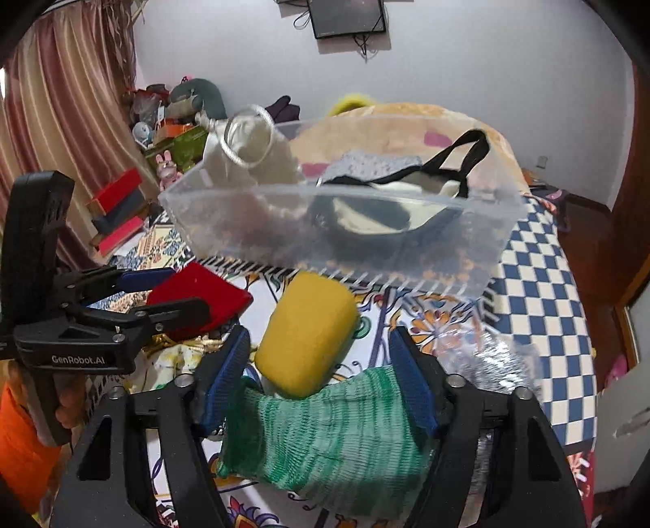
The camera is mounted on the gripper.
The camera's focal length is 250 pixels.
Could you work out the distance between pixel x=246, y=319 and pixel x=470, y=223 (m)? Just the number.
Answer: 0.151
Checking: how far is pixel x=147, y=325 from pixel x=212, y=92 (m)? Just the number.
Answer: 1.816
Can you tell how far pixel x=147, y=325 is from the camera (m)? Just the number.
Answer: 0.115
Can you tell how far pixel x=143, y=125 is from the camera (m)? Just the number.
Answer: 1.345
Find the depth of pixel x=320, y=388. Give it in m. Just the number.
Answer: 0.116
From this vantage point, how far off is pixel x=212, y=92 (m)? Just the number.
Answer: 1.290
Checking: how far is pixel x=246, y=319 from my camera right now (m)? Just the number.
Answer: 0.171
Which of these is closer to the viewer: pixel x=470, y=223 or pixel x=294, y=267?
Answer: pixel x=470, y=223
